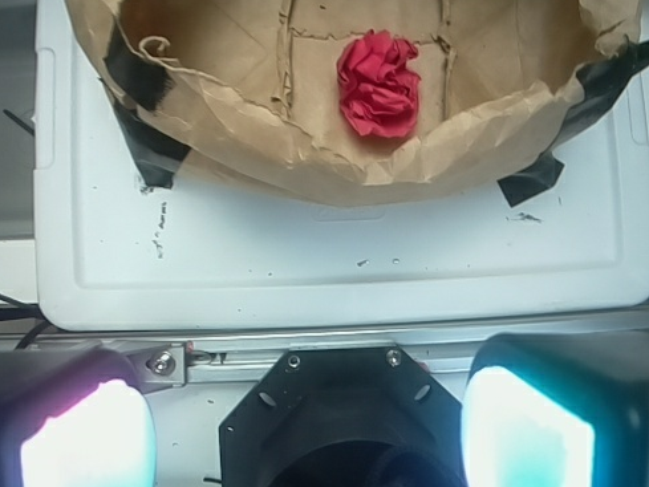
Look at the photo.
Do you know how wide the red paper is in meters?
0.05
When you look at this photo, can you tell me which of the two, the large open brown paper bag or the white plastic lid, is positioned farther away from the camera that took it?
white plastic lid
